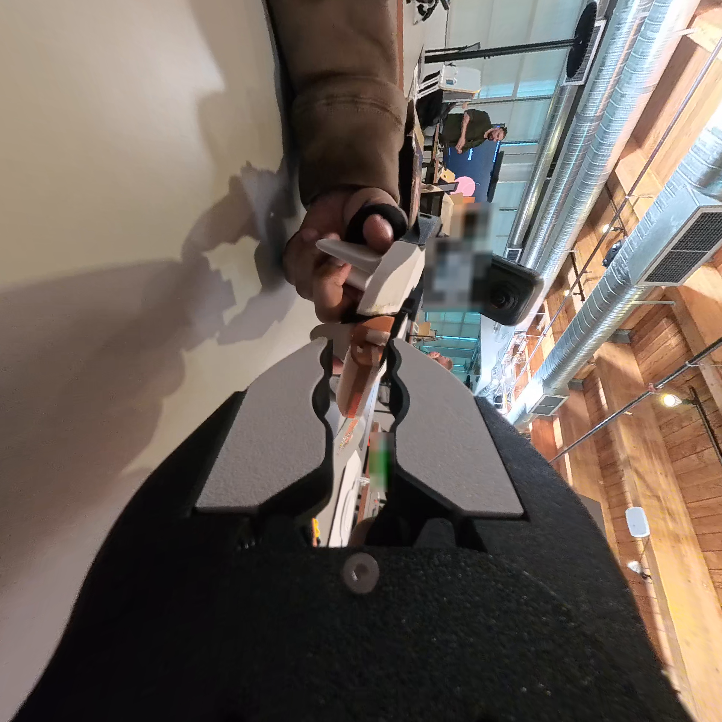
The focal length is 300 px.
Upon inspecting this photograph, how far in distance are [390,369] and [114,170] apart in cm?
13.4

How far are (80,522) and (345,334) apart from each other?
158 millimetres

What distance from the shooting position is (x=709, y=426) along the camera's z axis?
8.478 ft

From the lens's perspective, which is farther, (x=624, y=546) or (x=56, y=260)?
(x=624, y=546)

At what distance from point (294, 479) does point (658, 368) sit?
15.100 ft

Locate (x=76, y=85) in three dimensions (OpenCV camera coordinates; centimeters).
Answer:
(-9.8, -9.6, 10.5)

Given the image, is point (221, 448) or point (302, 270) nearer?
point (221, 448)

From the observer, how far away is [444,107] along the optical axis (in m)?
3.182

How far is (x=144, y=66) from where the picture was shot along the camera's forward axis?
5.00 inches

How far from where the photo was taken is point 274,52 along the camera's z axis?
216 mm

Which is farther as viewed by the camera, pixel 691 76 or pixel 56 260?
pixel 691 76

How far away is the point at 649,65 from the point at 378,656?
204.75 inches

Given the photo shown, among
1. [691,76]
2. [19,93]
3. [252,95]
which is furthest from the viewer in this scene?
[691,76]

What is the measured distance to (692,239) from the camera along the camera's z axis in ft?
6.962

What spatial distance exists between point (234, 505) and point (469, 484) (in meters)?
0.051

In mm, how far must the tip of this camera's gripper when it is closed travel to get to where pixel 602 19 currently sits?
7057

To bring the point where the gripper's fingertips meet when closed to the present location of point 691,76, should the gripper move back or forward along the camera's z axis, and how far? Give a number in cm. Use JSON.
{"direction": "forward", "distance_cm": 303.6}

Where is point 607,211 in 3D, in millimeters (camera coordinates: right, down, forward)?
(3602, -2188, 4433)

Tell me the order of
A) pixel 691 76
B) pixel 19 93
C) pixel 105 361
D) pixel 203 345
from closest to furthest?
pixel 19 93 < pixel 105 361 < pixel 203 345 < pixel 691 76

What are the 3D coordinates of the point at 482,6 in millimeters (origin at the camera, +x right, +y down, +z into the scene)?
(1909, -5568, 4754)

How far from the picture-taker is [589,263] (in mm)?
4522

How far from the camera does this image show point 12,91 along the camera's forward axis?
90 mm

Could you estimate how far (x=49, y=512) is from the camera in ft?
0.356

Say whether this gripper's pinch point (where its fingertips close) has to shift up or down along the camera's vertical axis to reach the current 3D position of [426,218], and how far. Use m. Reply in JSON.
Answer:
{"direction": "up", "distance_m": 0.079}

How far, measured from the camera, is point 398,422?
0.094m

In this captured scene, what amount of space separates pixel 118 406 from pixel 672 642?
13.551 feet

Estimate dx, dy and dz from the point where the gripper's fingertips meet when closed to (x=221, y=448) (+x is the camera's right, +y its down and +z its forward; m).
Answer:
(-0.034, 0.030, -0.069)
